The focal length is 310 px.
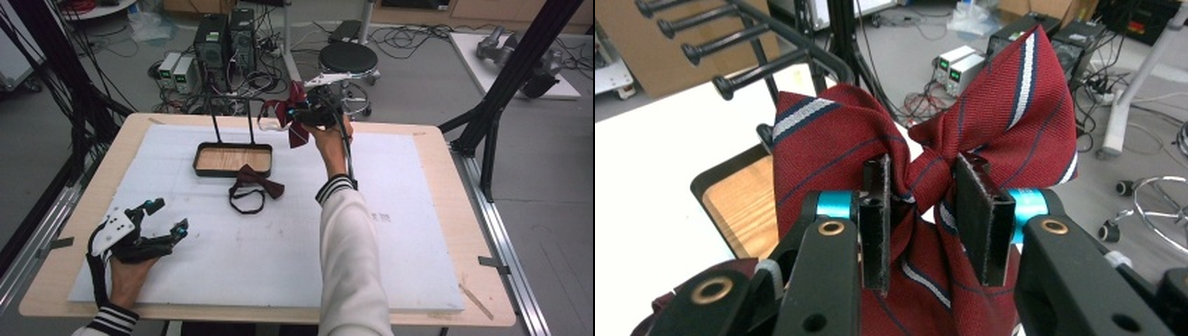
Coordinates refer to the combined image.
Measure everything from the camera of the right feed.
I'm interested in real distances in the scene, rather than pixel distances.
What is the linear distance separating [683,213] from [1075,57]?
4.914 ft

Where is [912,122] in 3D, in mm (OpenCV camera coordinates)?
(98, -217, 1473)

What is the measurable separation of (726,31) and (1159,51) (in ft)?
6.652

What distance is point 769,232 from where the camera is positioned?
289mm

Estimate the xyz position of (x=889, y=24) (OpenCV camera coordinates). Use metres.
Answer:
(-0.015, -1.059, 2.248)

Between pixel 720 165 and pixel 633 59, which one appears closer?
pixel 720 165

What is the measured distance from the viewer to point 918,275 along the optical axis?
105 millimetres

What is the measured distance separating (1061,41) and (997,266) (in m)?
1.528

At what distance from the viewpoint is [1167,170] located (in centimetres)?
124.3

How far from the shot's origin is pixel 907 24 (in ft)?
7.385

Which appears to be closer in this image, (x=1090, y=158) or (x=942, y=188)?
(x=942, y=188)

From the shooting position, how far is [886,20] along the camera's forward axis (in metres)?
2.300

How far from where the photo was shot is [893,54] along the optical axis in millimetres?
1934

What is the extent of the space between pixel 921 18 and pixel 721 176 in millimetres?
2349

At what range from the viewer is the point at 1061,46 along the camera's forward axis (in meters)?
1.309

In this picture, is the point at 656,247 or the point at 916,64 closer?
the point at 656,247

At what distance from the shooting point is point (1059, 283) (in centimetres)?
5.2
